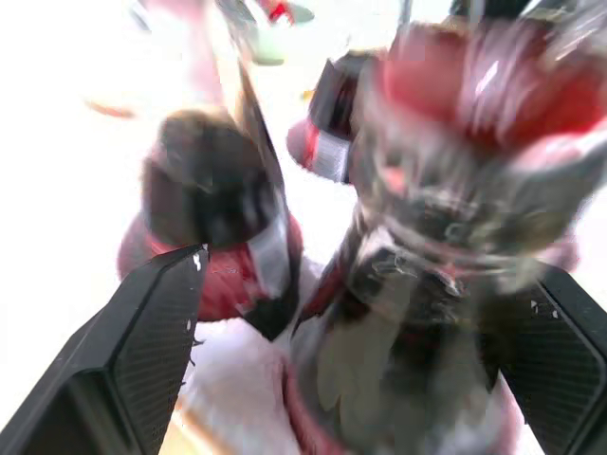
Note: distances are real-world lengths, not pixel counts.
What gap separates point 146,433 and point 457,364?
6.1 cm

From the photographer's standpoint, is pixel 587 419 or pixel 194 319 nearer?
pixel 587 419

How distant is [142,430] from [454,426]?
0.201 ft

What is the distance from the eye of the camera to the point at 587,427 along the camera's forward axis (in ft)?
0.201

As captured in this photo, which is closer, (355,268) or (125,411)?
(125,411)

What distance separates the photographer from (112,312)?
0.065 meters

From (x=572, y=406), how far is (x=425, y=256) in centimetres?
3.6

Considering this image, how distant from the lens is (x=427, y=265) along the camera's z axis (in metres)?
0.066

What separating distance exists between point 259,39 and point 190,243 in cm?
35.9

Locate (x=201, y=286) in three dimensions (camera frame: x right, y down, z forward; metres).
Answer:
(-0.026, 0.015, 0.094)

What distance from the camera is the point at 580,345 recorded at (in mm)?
62

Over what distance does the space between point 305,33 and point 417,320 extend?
39.1cm

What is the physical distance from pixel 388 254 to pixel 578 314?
35 millimetres

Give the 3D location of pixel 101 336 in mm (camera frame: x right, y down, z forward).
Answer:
(-33, 18, 61)

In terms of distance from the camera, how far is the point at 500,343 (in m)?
0.080

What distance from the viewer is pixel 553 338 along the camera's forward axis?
6.9cm

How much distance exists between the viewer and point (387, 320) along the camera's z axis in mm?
77

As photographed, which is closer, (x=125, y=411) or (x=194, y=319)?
(x=125, y=411)

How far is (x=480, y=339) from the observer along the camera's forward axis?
0.078 m

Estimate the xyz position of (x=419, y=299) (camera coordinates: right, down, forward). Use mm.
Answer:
(22, 13, 71)

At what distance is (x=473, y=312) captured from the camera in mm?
73
